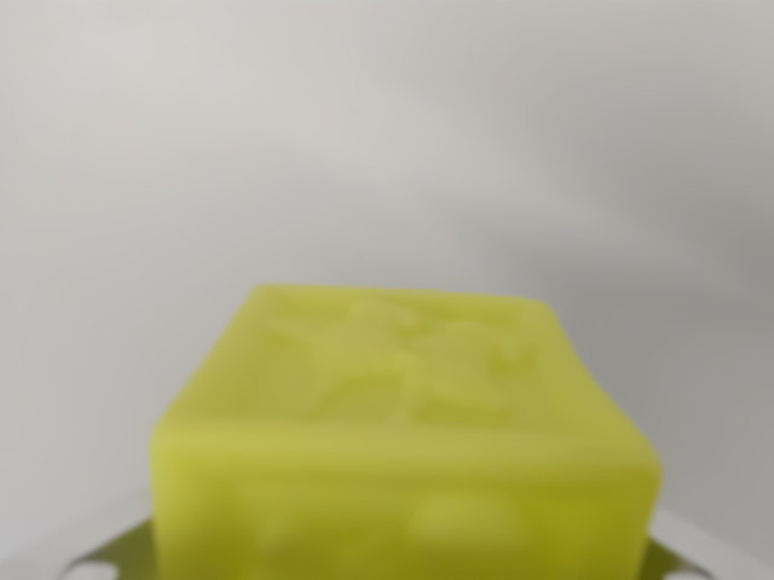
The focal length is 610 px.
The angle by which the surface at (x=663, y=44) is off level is 0 deg.
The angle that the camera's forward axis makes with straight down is 16 deg.
